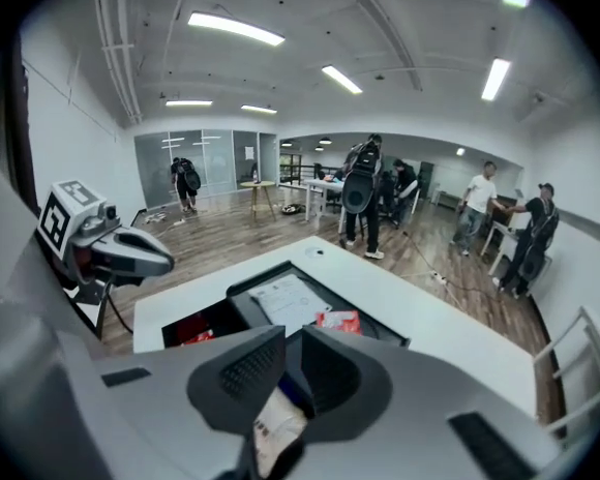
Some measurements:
- Is the point at (287, 228) out past 1 m from the camera?
A: No
B: Yes
- B: Yes
- I need to know: is the point at (161, 236) over 4.7 m from the camera?
A: Yes
B: No
- B: No
- Camera-to-point at (326, 257) range?
A: 0.48 m
B: 0.27 m
C: 0.15 m
D: 0.08 m
- A: 0.48 m
- I'm trying to tell which is farther from the camera, the point at (154, 221) or the point at (375, 118).
A: the point at (375, 118)
B: the point at (154, 221)
- A: the point at (375, 118)
